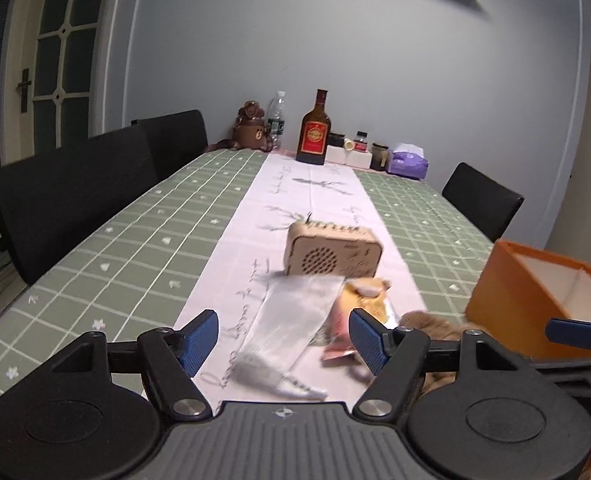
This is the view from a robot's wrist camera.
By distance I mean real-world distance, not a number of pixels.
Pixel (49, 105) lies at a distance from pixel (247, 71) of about 43.9 in.
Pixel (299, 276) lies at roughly 14.1 in from the camera.
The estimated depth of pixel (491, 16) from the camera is 34.5 in.
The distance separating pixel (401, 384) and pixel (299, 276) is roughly 11.4 in.
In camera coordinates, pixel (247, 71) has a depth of 41.2 in.
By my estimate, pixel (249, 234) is 19.6 in from the camera.
